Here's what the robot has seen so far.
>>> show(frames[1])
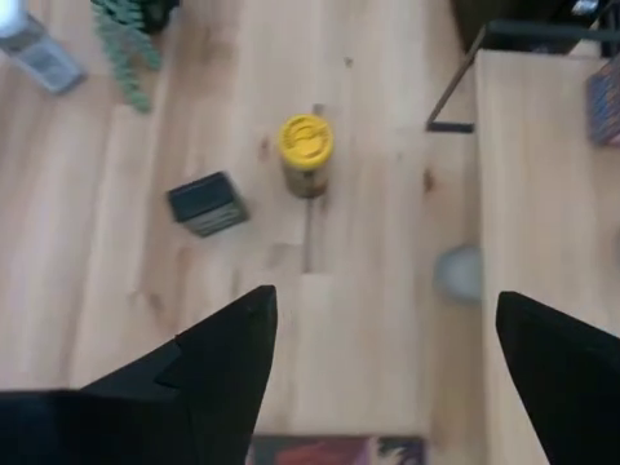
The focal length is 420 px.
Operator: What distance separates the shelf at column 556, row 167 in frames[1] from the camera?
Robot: 314 millimeters.
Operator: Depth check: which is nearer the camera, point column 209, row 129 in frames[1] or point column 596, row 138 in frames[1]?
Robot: Point column 596, row 138 in frames[1].
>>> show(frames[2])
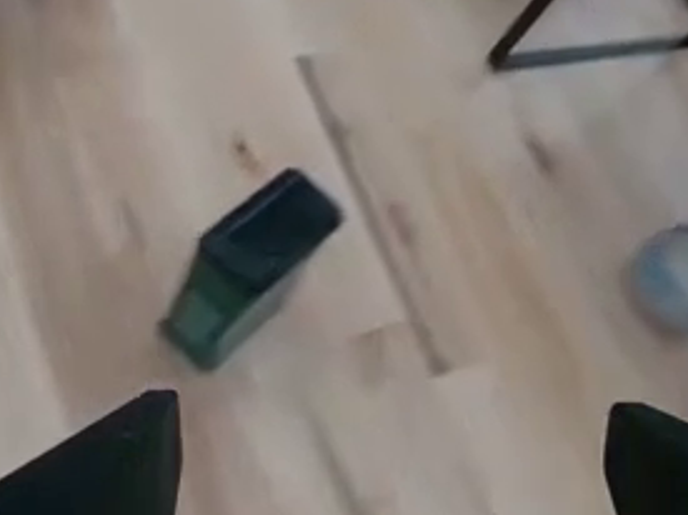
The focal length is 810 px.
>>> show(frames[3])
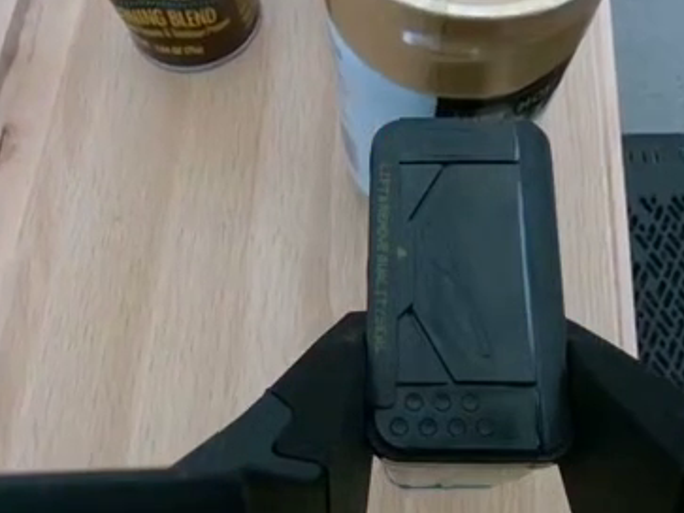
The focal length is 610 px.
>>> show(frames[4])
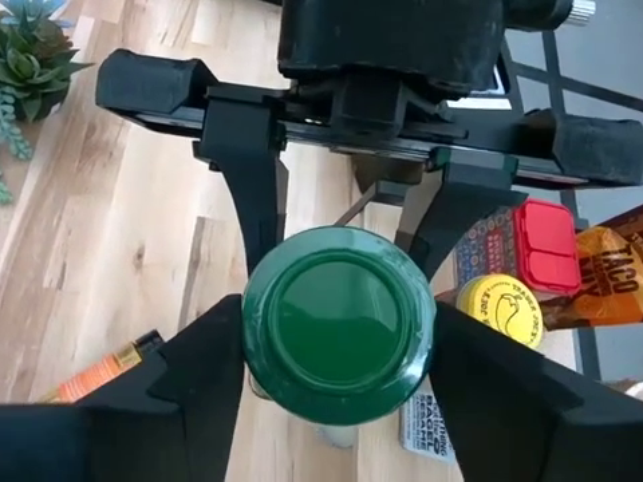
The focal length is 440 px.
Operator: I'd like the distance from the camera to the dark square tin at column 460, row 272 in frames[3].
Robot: 93 millimeters.
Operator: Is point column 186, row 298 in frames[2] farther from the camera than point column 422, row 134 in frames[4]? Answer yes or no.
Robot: Yes.
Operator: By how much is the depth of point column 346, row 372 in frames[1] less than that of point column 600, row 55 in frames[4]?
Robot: 1592 millimeters.
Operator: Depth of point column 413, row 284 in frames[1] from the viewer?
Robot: 443 millimeters.
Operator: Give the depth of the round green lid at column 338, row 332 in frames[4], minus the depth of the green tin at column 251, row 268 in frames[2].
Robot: -197 millimeters.
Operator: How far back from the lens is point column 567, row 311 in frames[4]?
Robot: 358 millimeters.
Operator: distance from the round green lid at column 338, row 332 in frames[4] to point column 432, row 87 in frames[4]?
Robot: 72 millimeters.
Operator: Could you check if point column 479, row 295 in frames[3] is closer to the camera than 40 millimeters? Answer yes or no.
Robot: No.
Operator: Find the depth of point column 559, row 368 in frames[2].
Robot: 424 millimeters.
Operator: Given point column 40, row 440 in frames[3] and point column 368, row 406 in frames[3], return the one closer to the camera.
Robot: Point column 368, row 406 in frames[3].
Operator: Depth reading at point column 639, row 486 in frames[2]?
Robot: 98 millimeters.
